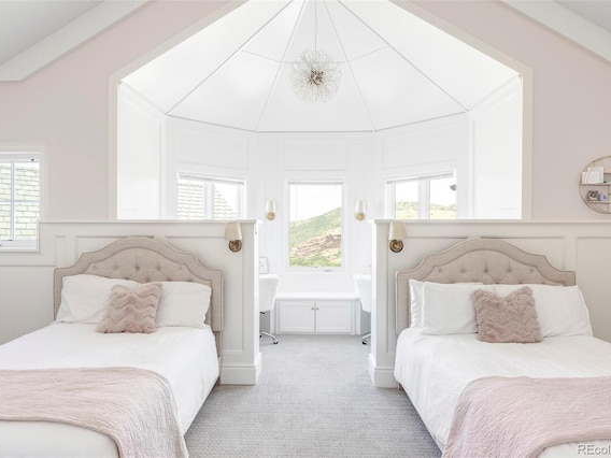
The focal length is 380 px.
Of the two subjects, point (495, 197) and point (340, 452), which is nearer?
point (340, 452)

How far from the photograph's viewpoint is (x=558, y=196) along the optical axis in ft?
10.3

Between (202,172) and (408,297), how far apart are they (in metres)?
2.99

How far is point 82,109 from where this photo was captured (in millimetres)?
3249

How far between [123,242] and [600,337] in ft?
13.1

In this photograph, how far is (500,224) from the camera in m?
3.09

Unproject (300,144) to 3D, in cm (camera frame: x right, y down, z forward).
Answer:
(-7, -112, 502)

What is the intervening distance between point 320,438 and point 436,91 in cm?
358

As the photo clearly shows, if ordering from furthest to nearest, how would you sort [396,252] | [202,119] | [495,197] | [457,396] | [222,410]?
[202,119] > [495,197] > [396,252] > [222,410] > [457,396]

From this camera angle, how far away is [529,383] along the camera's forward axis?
1708 mm

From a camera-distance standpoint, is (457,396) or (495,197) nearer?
(457,396)

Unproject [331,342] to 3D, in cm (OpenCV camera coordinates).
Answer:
(29, 125, 417)

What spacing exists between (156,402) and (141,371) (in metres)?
0.20

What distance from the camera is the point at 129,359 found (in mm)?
2050

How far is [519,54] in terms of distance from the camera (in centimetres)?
315

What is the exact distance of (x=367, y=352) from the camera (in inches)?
151

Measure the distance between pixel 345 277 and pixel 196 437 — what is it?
308cm

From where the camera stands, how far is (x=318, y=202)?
5131 mm

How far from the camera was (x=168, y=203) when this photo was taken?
452cm

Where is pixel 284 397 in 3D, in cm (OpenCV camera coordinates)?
(-16, 124, 281)

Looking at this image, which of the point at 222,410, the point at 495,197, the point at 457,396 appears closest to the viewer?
the point at 457,396

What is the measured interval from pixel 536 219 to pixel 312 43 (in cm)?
276

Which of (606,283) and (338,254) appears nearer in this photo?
(606,283)
